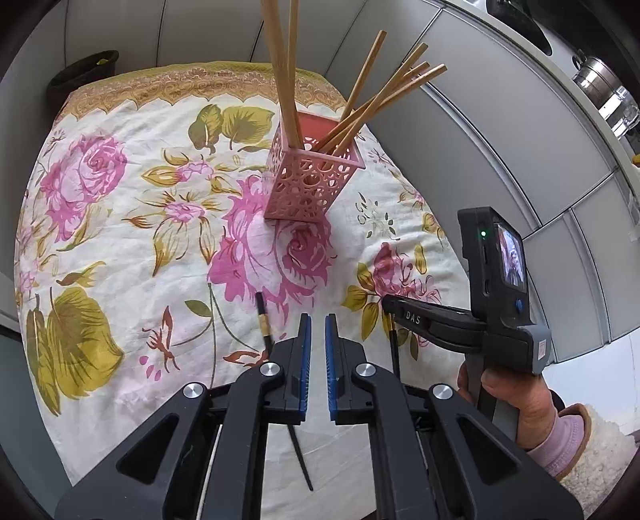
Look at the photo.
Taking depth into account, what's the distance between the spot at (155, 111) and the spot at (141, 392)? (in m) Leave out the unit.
0.37
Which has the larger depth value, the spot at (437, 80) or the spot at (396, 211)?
spot at (437, 80)
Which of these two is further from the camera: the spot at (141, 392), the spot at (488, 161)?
spot at (488, 161)
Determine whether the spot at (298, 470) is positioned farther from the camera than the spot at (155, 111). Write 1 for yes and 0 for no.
0
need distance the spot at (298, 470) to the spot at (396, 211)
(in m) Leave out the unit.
0.35
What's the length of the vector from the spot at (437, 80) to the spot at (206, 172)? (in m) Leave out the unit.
0.79
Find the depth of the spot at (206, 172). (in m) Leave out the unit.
0.26
